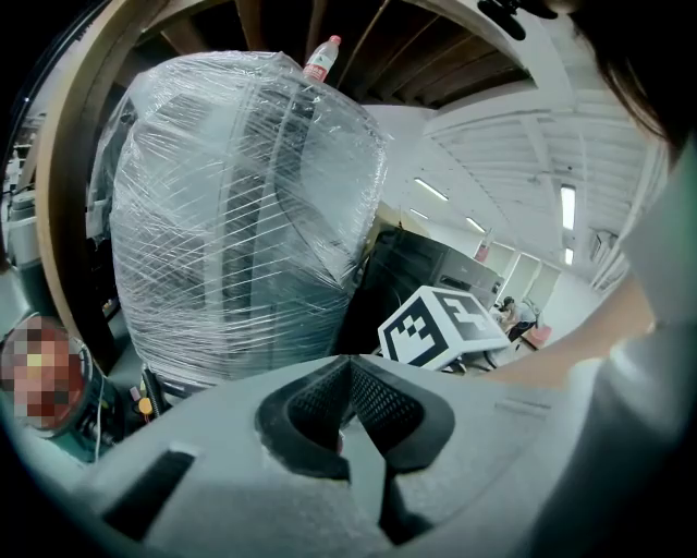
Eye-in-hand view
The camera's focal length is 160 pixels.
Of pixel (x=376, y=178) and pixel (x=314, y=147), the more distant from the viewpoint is pixel (x=376, y=178).
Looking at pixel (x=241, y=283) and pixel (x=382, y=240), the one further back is pixel (x=382, y=240).
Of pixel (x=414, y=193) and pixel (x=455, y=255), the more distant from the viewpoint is pixel (x=414, y=193).
